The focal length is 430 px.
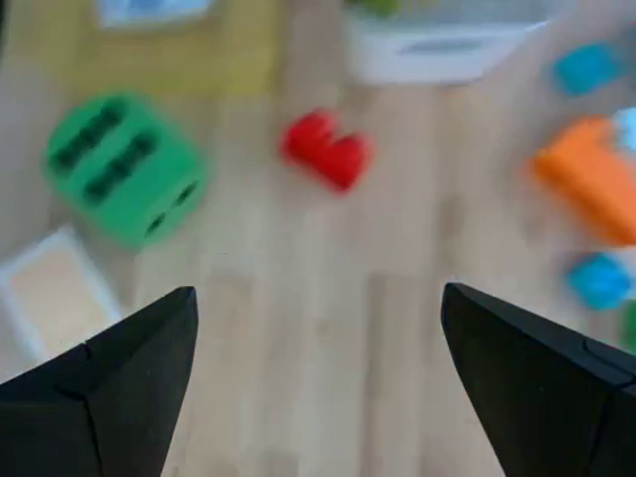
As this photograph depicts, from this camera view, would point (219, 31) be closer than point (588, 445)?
No

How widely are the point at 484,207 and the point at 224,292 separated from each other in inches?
8.34

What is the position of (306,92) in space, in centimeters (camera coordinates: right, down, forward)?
(-1.0, -11.9, 35.1)

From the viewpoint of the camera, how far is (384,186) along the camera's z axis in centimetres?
34.4

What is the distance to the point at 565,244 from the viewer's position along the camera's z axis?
13.60 inches

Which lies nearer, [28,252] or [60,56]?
[28,252]

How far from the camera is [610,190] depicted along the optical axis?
321 millimetres

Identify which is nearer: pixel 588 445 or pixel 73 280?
pixel 588 445

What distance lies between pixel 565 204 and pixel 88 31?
41.2 cm

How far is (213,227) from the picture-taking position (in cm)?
33.1

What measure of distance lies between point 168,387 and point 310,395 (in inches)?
9.81

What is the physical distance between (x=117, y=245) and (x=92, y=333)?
0.068 m

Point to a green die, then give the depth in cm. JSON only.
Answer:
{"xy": [123, 167], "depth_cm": 25.4}

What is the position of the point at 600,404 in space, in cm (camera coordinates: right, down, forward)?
(4.0, 2.3, 6.3)

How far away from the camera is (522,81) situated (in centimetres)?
36.3

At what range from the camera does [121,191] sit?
25.2 cm

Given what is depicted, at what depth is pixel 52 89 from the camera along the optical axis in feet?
1.111

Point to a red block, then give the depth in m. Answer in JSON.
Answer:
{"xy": [323, 150], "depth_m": 0.311}

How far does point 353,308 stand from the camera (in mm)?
329
